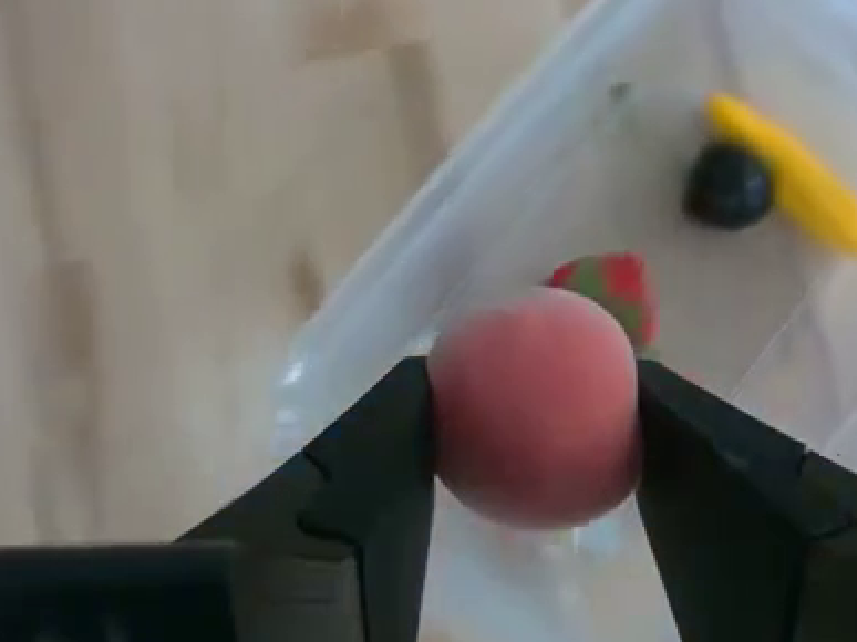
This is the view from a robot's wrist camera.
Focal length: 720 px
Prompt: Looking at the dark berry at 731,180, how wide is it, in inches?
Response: 0.9in

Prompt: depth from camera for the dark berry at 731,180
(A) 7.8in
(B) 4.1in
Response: (A)

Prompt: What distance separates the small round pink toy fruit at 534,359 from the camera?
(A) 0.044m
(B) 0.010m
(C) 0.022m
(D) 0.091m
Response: (D)

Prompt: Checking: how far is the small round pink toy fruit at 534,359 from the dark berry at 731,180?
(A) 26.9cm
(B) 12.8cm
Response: (B)

